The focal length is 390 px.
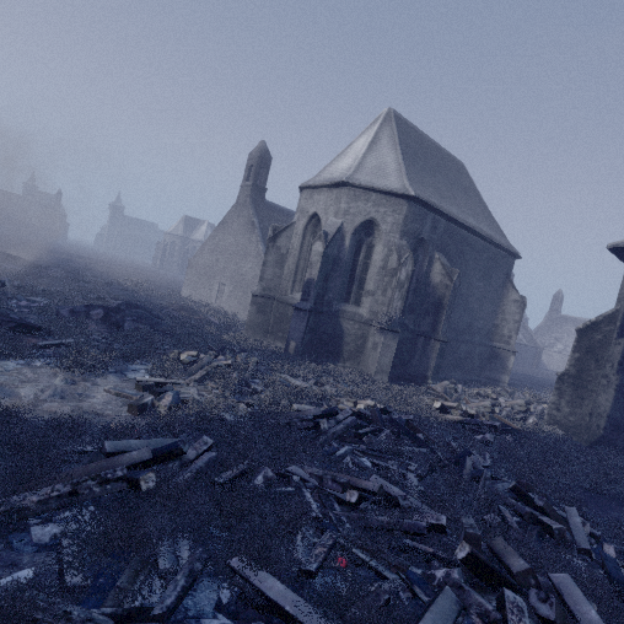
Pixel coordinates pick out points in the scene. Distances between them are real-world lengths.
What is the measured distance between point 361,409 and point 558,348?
62.2m

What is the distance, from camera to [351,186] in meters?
15.8

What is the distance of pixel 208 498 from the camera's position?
187 inches

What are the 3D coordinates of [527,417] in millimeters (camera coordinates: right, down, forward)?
(8621, 4192, 15826)

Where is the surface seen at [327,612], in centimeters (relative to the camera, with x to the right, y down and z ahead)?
(13, 264, 347)

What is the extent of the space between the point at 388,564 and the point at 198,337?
11885mm

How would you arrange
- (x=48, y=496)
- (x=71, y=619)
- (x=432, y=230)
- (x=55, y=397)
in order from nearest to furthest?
(x=71, y=619) → (x=48, y=496) → (x=55, y=397) → (x=432, y=230)

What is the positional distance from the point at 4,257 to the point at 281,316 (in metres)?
20.0

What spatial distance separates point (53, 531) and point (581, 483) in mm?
10609

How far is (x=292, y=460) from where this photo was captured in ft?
22.0

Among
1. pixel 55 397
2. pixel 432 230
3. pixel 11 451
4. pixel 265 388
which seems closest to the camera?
pixel 11 451

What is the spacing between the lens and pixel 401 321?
1726 cm

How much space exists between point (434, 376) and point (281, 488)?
1288 centimetres

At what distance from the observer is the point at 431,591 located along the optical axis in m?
4.35

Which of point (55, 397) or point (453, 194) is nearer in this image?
point (55, 397)

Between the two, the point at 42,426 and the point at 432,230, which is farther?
the point at 432,230

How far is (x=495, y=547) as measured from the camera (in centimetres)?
516

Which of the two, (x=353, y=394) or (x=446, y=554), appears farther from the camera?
(x=353, y=394)

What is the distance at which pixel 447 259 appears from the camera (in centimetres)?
1829

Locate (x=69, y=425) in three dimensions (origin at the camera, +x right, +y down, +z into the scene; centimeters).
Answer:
(-343, 160, 553)

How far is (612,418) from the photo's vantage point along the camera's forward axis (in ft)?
43.9

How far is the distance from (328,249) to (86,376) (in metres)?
9.57

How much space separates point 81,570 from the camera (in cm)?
334
